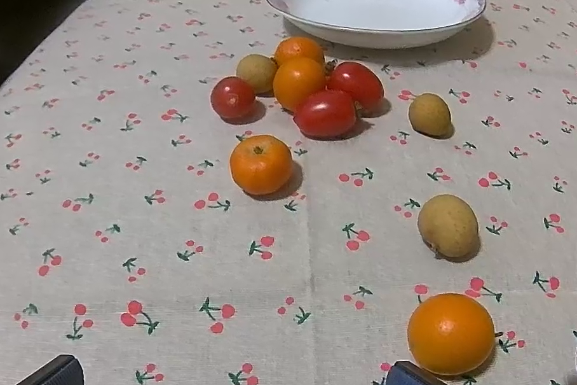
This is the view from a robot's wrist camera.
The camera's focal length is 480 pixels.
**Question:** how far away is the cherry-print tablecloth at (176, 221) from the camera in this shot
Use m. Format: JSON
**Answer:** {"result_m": 0.252}

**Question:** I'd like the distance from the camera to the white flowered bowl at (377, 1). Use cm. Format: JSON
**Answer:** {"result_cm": 37.6}

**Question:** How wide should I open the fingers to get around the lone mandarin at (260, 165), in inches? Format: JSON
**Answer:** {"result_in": 1.3}

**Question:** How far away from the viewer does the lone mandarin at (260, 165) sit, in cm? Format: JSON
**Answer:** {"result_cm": 24.1}

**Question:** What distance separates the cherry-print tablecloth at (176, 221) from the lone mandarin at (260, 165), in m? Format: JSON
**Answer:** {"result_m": 0.054}

